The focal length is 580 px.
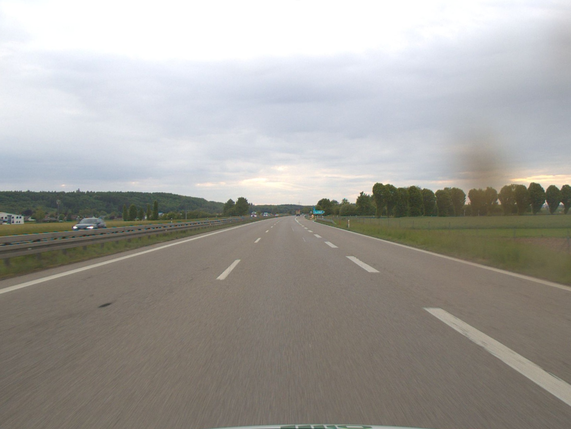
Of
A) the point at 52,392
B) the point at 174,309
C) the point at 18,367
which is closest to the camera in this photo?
the point at 52,392

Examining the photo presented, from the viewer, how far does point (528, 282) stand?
13.1 metres

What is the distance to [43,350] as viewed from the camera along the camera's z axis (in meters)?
6.41

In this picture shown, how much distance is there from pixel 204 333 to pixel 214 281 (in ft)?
18.7

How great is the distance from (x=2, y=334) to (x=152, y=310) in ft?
7.67

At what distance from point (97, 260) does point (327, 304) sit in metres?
11.2

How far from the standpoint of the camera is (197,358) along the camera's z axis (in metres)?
6.16

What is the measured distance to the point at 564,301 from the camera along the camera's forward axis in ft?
33.8

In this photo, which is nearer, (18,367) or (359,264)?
(18,367)

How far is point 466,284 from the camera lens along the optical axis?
12.8 meters

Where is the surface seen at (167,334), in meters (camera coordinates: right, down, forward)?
(-1.50, 1.45, 7.38)

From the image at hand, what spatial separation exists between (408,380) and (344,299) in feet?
16.7

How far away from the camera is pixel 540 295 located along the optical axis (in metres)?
11.0

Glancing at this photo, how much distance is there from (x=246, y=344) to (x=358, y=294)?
471 cm

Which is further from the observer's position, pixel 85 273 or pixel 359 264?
pixel 359 264

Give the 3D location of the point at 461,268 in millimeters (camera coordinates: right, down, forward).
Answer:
(5148, 1503, 16797)

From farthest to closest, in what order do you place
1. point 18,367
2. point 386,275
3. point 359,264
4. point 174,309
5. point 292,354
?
point 359,264, point 386,275, point 174,309, point 292,354, point 18,367

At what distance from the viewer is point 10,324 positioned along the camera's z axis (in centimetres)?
802

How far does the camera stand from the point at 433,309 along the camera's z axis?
9.44m

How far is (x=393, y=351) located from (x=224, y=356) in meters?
1.92

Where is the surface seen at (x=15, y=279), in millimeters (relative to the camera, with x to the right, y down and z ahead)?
(-6311, 1453, 13620)

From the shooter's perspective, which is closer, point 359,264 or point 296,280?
point 296,280

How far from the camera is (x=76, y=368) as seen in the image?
5739mm
